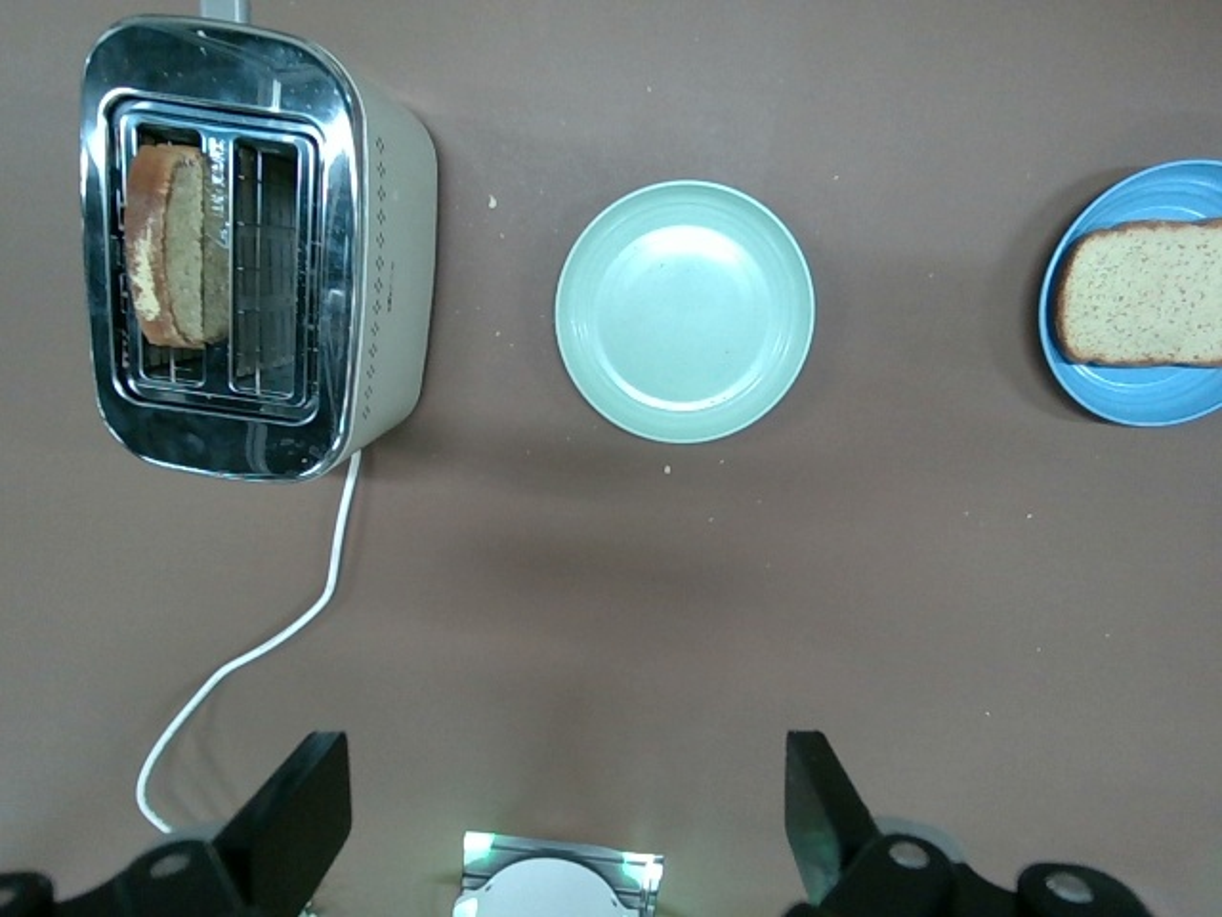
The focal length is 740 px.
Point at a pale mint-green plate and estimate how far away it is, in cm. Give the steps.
Pixel: (684, 297)
Edge pixels: (685, 182), (685, 442)
Apparent size = 442 - 182 = 260 px
Physical size: about 19.8 cm
Distance = focal length * physical size / apparent size = 740 * 19.8 / 260 = 56.4 cm
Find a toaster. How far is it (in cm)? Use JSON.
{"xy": [319, 167], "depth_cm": 39.5}
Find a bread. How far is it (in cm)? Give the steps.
Pixel: (1138, 295)
Edge pixels: (1137, 222), (1137, 365)
Apparent size = 365 - 222 = 143 px
Physical size: about 10.8 cm
Distance = focal length * physical size / apparent size = 740 * 10.8 / 143 = 55.9 cm
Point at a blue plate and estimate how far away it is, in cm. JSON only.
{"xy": [1159, 396], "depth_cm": 59.2}
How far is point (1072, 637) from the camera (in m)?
0.66
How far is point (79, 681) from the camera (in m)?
0.69
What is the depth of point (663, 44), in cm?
54.3
